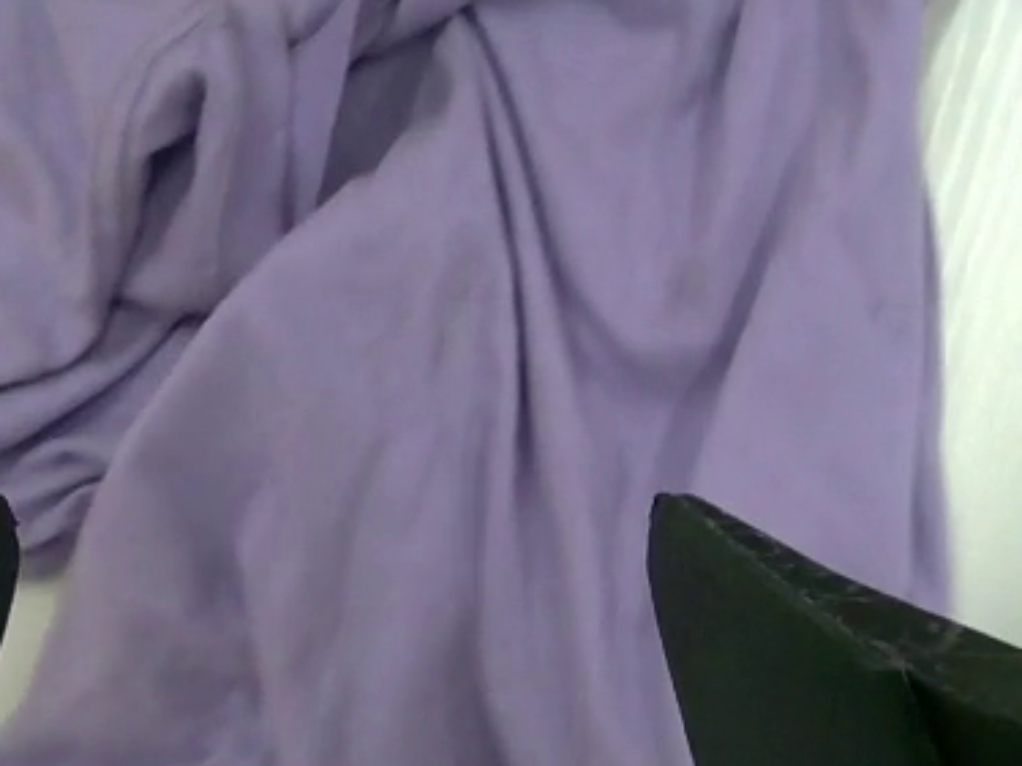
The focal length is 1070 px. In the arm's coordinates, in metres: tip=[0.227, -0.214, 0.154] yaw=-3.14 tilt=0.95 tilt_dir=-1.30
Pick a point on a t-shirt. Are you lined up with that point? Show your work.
T-shirt: pixel (521, 282)
Spot straight below the gripper: (510, 475)
Error right in the image ≈ 0.003 m
Error up in the image ≈ 0.046 m
Image right, in the arm's axes = (cos(yaw), sin(yaw)) = (cos(-3.14), sin(-3.14)) = (-1.000, -0.002)
Image up, in the arm's axes = (-sin(yaw), cos(yaw)) = (0.002, -1.000)
Move = error right × image right + error up × image up = 0.003 × (-1.000, -0.002) + 0.046 × (0.002, -1.000) = (-0.003, -0.046) m
Target = tip + move = (0.227, -0.214) + (-0.003, -0.046) = (0.224, -0.260) m
Distance to move = √((-0.003)² + (-0.046)²) = 0.046 m
Lined up (within 0.02 m)? 0.046 ≥ 0.02, so no
